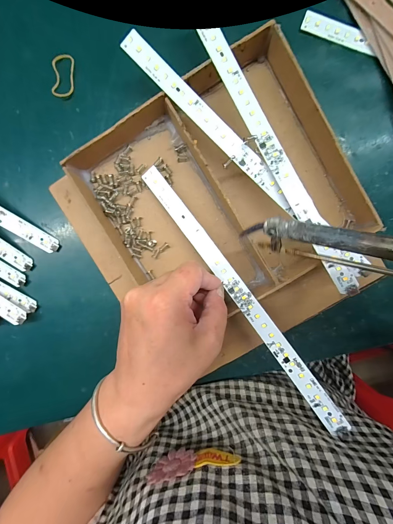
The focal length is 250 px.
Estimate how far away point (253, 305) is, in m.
0.221
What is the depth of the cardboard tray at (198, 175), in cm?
24.0
